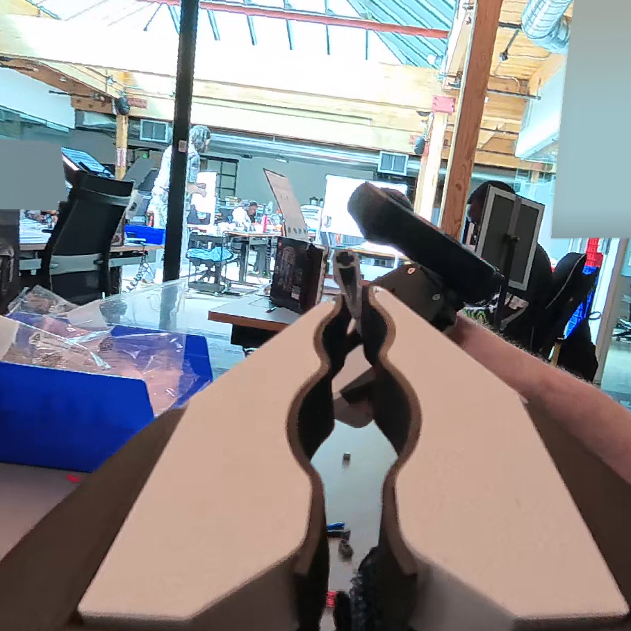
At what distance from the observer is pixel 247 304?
220.4 cm

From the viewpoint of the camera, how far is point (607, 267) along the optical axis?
4.11 meters

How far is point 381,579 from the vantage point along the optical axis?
75mm

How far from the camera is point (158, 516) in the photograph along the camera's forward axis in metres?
0.07

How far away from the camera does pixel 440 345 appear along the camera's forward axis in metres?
0.11

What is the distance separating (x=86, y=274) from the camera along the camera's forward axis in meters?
2.71

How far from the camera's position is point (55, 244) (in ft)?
7.80

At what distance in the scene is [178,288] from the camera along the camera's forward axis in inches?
27.64
